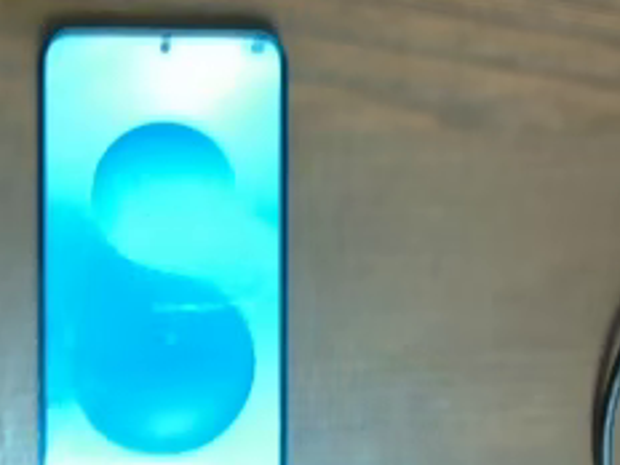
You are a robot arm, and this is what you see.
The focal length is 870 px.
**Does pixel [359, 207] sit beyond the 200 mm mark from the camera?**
Yes.

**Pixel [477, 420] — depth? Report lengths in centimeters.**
Around 30.5 cm.

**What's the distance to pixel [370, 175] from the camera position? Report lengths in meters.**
Around 0.288 m.

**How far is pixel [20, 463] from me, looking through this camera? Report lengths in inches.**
Around 10.8 in.

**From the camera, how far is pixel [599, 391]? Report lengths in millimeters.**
Around 314 mm.

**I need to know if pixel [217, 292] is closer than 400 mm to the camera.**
Yes.

